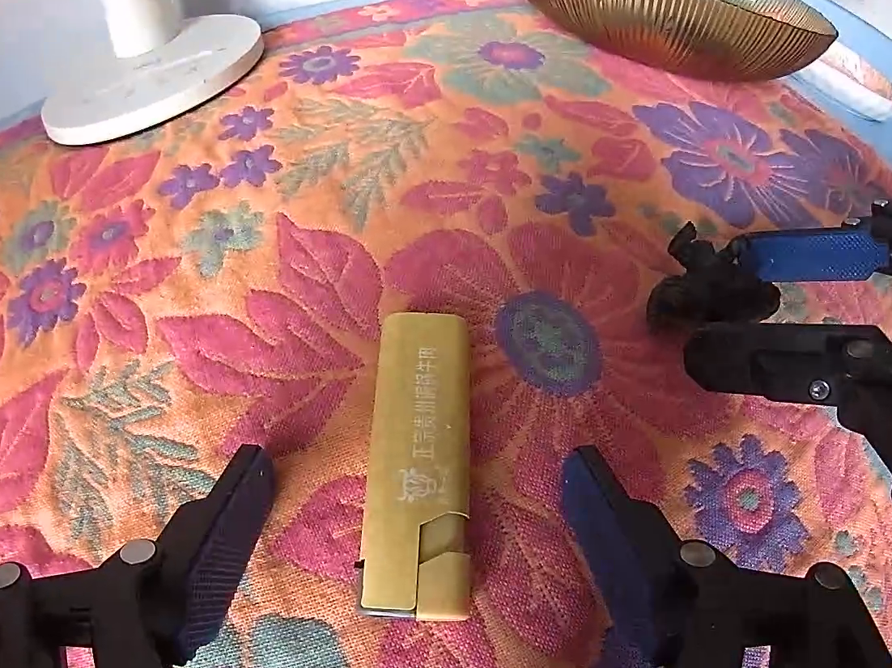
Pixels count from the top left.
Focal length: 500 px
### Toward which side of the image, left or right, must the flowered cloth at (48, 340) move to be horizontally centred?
right

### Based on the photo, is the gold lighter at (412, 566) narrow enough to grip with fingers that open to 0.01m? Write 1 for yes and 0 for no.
0

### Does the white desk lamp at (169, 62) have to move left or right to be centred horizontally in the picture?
right

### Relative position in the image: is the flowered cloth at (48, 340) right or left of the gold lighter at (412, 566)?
left

